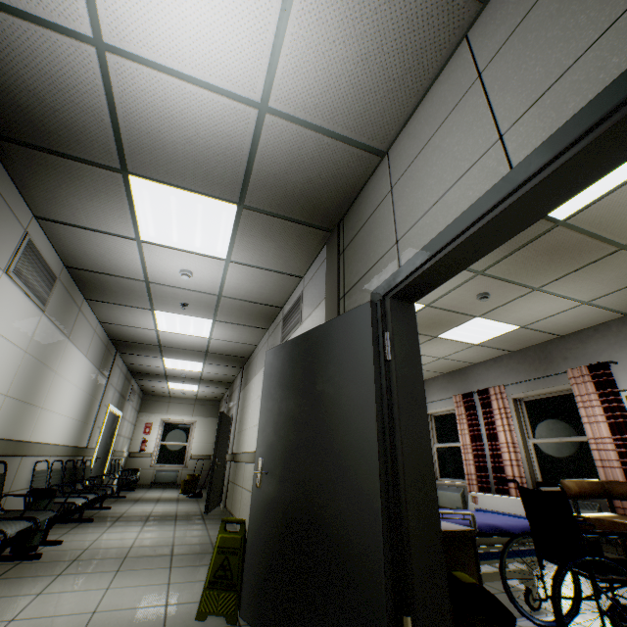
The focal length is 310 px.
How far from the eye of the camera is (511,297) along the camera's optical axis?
4.50 m

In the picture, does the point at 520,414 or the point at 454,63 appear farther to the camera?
the point at 520,414

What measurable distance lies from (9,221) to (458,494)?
8890 mm

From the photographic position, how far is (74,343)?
16.3 feet

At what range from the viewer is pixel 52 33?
6.05 feet

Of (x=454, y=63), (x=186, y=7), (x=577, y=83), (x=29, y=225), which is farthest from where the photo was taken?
(x=29, y=225)

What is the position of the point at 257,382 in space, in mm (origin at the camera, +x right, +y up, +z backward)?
(-1092, -1339, -6078)

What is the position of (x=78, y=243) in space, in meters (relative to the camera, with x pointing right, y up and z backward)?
(-2.75, 0.82, -3.68)

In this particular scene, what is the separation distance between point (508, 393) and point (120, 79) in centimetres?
764

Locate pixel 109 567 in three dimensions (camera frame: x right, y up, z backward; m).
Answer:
(-2.13, -2.65, -3.27)

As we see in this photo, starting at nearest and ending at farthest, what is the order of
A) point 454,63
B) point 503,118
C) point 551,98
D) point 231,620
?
point 551,98 → point 503,118 → point 454,63 → point 231,620

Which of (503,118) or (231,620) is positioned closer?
(503,118)

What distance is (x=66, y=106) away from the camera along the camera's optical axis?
2227 mm

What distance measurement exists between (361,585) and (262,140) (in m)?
2.89

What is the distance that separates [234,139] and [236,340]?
4617 mm

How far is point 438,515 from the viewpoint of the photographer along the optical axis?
161cm

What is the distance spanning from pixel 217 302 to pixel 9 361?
247cm

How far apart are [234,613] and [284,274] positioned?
3283mm

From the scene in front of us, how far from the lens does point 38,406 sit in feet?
13.7

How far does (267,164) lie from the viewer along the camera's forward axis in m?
2.61

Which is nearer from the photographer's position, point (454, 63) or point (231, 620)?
point (454, 63)

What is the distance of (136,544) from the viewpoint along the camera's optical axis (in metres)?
4.17

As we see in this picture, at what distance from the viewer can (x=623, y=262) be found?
3.67m
